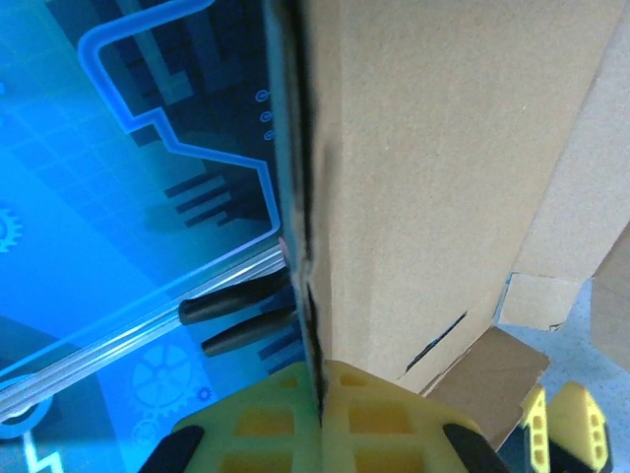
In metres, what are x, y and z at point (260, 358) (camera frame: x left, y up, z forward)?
(0.112, -0.234, 0.766)

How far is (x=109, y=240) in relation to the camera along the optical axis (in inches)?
22.27

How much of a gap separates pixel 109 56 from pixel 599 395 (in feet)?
1.915

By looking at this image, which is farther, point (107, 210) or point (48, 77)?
point (107, 210)

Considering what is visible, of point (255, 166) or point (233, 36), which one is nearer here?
point (233, 36)

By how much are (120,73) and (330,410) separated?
0.424 m

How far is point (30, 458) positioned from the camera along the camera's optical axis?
69.6 cm

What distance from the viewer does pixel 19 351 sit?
657 millimetres

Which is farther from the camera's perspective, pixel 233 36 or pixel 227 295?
pixel 233 36

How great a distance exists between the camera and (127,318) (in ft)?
2.477

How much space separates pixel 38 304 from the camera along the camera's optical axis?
1.951ft

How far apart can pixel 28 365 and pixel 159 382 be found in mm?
234

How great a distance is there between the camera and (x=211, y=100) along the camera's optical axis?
0.464 metres

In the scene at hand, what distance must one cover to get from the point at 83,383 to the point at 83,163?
0.522m

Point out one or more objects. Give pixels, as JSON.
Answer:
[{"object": "cardboard panel", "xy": [443, 148]}]

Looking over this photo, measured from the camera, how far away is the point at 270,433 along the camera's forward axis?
70 millimetres

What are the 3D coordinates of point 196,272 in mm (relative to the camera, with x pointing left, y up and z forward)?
(237, -63, 759)

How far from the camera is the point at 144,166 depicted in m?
0.492
